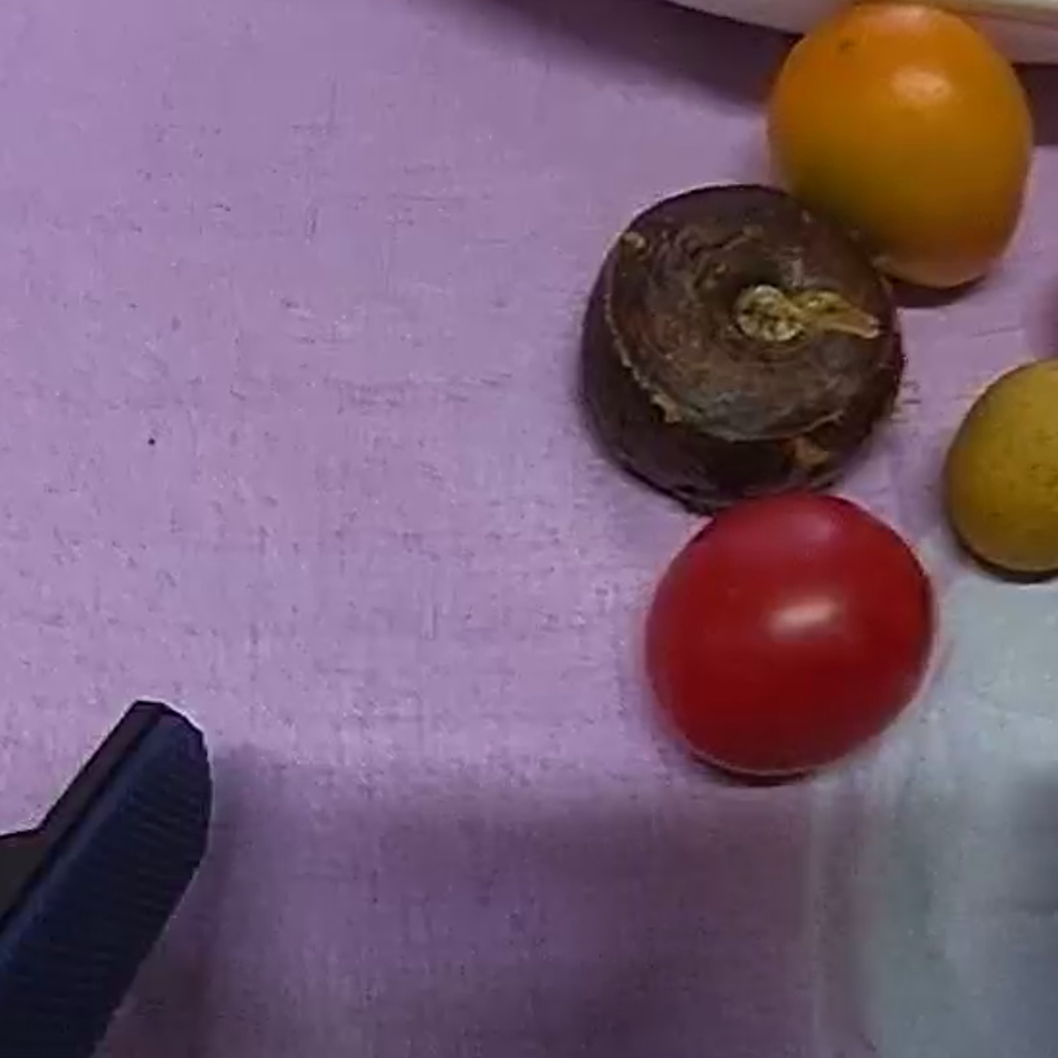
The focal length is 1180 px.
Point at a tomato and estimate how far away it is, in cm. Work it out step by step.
Position in the image: (790, 632)
Endpoints: (677, 745), (894, 528)
Size in pixels = sqrt((894 - 677)^2 + (745 - 528)^2) = 307 px
True size ≈ 3.2 cm
Depth = focal length * true size / size in pixels = 1180 * 3.2 / 307 = 12.3 cm
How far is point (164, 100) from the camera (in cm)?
18.2
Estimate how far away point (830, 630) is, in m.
0.116
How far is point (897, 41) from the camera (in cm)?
15.5
